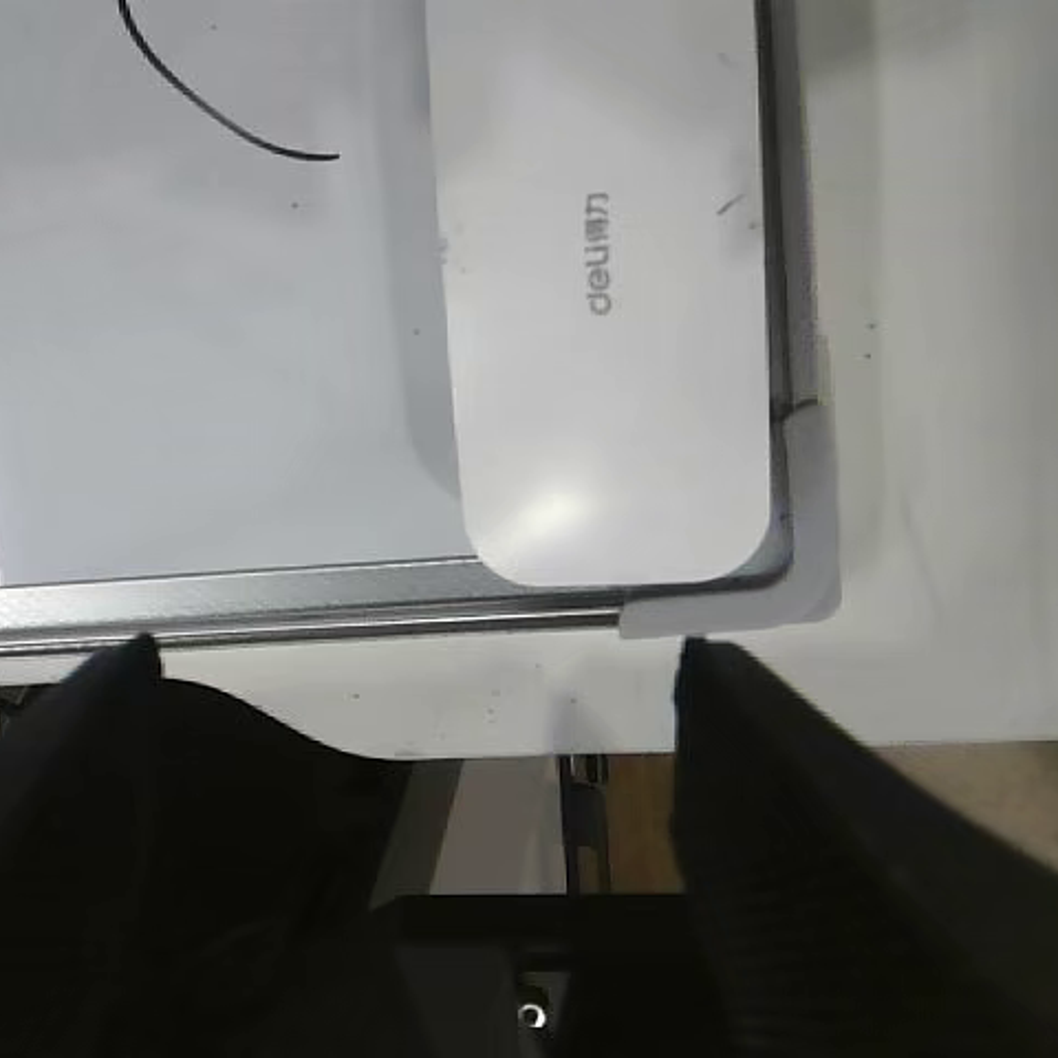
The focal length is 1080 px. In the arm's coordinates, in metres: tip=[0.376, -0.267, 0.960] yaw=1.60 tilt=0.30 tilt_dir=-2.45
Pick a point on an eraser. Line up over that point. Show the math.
Eraser: at (602, 265)
Going straight down, the gripper lands at: (492, 519)
Gap right in the image ≈ 0.020 m
Gap up in the image ≈ 0.050 m
Image right, in the arm's axes = (cos(yaw), sin(yaw)) = (cos(1.60), sin(1.60)) = (-0.029, 1.000)
Image up, in the arm's axes = (-sin(yaw), cos(yaw)) = (-1.000, -0.029)
Move = gap right · image right + gap up · image up = 0.020 · (-0.029, 1.000) + 0.050 · (-1.000, -0.029) = (-0.051, 0.019) m
New position = tip + move = (0.376, -0.267) + (-0.051, 0.019) = (0.325, -0.248) m
Distance to move = √((-0.051)² + 0.019²) = 0.054 m
Lined up before moving (within 0.02 m)? 0.054 ≥ 0.02, so no
